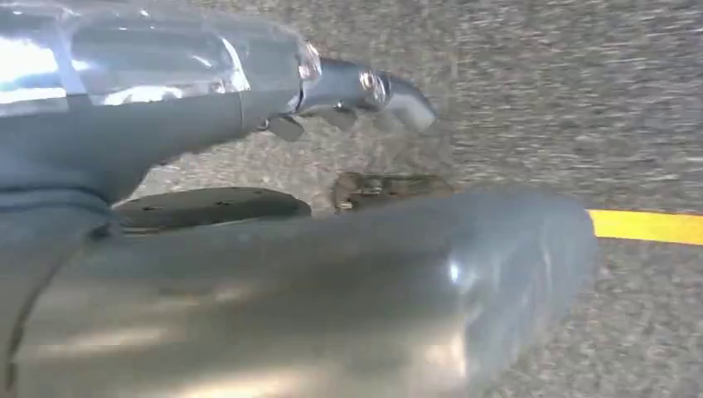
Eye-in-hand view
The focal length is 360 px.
Question: Pick the farther one: the spot at pixel x=335, y=21 or the spot at pixel x=551, y=60.
Answer: the spot at pixel x=335, y=21

Question: Can you estimate how far the spot at pixel x=335, y=21 is from the spot at pixel x=637, y=249?
Answer: 0.385 m

Question: depth from camera for the spot at pixel x=483, y=29
Answer: 0.339 m

Question: Using depth, how far is the spot at pixel x=551, y=60 from the spot at pixel x=479, y=161?
Answer: 0.111 m

Question: What's the range from the camera to the spot at pixel x=479, y=161?
Answer: 0.367 m

Question: Quick one: depth of the spot at pixel x=637, y=249?
Answer: 0.325 m

Question: Determine whether the spot at pixel x=478, y=166 or the spot at pixel x=585, y=102 is closer to the camera.
Answer: the spot at pixel x=585, y=102

